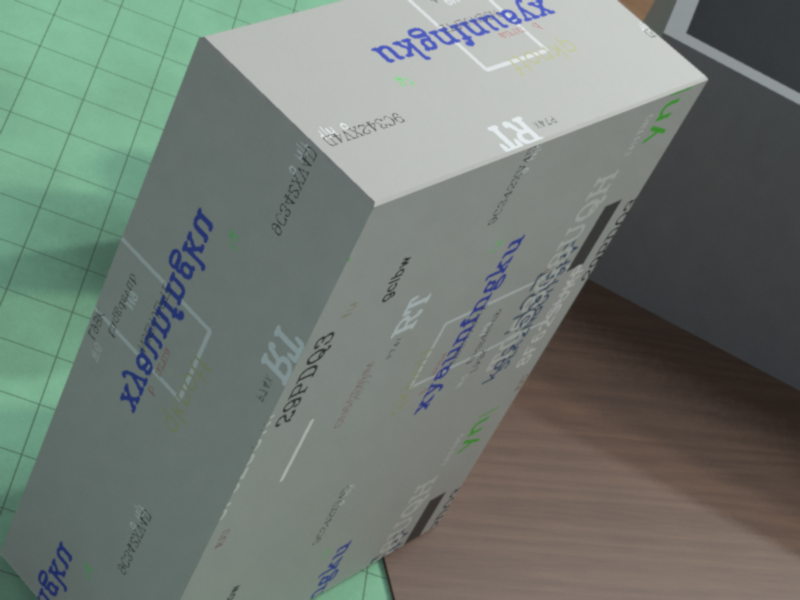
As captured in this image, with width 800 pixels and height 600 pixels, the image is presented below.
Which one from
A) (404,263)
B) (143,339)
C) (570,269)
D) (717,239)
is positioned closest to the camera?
(404,263)

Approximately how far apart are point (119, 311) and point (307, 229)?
0.082 metres

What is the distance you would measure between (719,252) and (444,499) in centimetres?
19.7

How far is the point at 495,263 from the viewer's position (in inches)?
20.89

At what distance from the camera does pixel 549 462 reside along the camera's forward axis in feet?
2.375

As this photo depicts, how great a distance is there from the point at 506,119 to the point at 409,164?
4.2 centimetres

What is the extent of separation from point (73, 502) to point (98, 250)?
0.175m

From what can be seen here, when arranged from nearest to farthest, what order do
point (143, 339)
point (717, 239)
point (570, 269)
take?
point (143, 339), point (570, 269), point (717, 239)

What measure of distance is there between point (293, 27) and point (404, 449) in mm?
158

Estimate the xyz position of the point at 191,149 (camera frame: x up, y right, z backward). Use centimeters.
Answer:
(3.8, -5.3, -48.2)

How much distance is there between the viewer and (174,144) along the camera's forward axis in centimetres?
48.6

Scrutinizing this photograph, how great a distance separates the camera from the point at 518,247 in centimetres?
53.5

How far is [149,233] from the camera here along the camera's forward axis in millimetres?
502

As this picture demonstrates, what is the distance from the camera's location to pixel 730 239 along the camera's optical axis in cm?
78.6

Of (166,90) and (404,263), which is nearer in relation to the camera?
(404,263)

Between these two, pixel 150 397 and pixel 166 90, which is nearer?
pixel 150 397

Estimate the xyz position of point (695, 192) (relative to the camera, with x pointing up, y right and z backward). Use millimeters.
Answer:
(44, 121, -779)

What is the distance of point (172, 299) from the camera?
50.4 cm

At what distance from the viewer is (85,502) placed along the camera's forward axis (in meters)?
0.557

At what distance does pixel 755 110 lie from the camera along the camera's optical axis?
2.462 feet

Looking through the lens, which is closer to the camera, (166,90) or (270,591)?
(270,591)

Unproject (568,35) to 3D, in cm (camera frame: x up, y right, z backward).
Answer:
(7.4, 4.7, -53.5)
